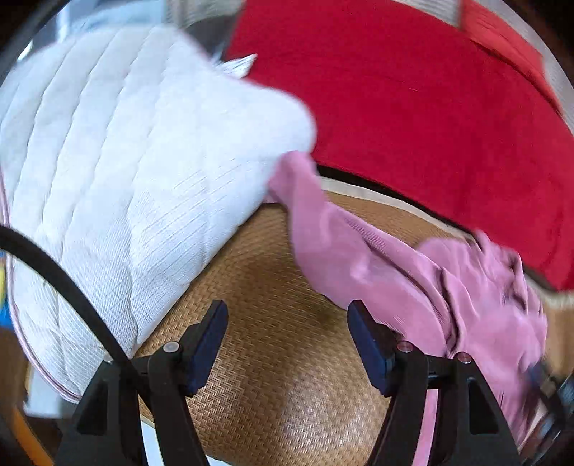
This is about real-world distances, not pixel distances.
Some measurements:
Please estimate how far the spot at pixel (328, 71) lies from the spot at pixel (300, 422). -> Approx. 24.2 inches.
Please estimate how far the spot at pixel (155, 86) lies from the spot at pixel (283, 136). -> Approx. 11.9 inches.
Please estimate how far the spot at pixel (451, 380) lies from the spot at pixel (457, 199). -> Approx. 19.4 inches.
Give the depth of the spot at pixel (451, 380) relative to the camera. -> Approx. 2.1 inches.
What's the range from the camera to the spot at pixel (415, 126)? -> Approx. 14.7 inches.
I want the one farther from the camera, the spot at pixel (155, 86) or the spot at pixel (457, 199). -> The spot at pixel (457, 199).
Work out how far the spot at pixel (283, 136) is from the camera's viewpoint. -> Approx. 13.2 inches.
